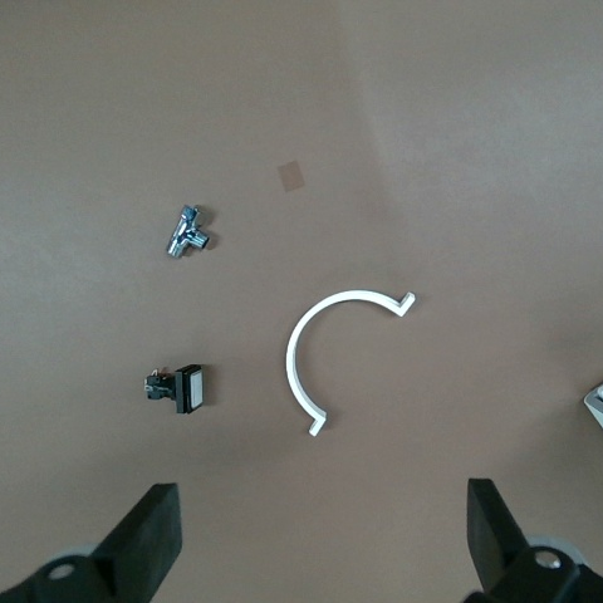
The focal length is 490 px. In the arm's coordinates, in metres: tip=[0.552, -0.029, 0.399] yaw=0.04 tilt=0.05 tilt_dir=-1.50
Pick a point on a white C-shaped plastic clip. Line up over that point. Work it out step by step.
White C-shaped plastic clip: at (348, 295)
Going straight down, the gripper lands at: (347, 314)
Gap right in the picture: about 0.001 m
Gap up in the picture: about 0.023 m
Picture right, in the arm's axes = (cos(yaw), sin(yaw)) = (cos(0.04), sin(0.04)) = (0.999, 0.040)
Picture up, in the arm's axes = (-sin(yaw), cos(yaw)) = (-0.040, 0.999)
Move = gap right * picture right + gap up * picture up = 0.001 * (0.999, 0.040) + 0.023 * (-0.040, 0.999) = (0.000, 0.023) m
New position = tip + move = (0.552, -0.029) + (0.000, 0.023) = (0.552, -0.006) m
Length of the move = sqrt(0.000^2 + 0.023^2) = 0.023 m
Lined up to begin with (within 0.02 m)? 0.023 >= 0.02, so no
